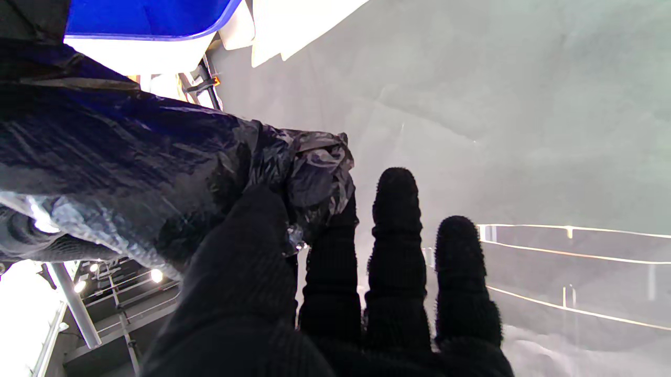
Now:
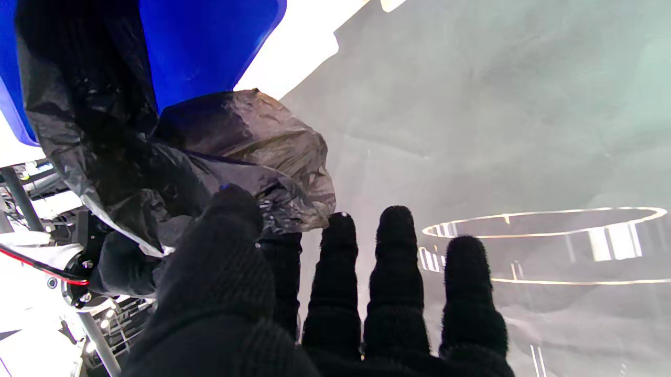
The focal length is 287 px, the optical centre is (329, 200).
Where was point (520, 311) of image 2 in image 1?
[560, 342]
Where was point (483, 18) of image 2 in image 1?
out of view
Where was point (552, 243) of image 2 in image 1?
[627, 271]
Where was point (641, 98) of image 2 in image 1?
out of view
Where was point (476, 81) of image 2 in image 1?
[568, 50]
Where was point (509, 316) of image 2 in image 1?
[545, 345]
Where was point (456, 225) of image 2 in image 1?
[498, 229]
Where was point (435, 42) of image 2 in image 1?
out of view
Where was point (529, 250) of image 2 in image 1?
[592, 275]
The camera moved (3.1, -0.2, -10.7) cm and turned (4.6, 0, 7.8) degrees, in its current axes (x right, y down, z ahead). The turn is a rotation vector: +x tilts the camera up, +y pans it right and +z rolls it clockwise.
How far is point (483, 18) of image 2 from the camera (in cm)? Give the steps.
Same point in image 1: out of view, so can't triangulate
Depth by eye ≈ 46.2 cm
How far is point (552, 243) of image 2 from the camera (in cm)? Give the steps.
Same point in image 1: (627, 271)
Lens distortion: too large to triangulate
Depth by eye ≈ 46.1 cm
